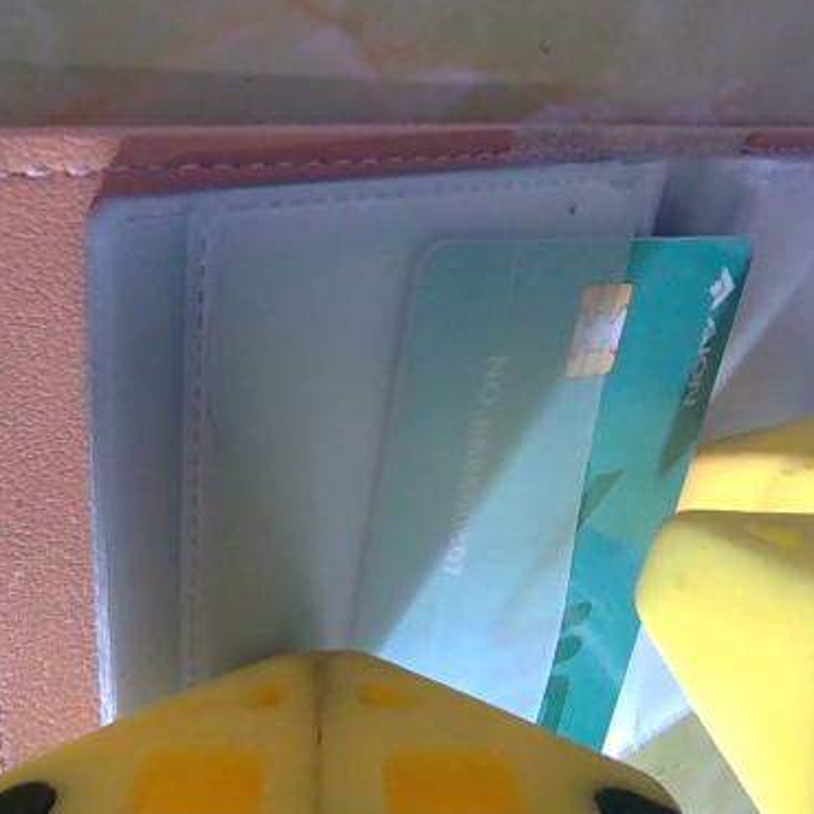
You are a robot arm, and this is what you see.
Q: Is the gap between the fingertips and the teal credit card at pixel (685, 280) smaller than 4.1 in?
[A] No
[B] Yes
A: [B]
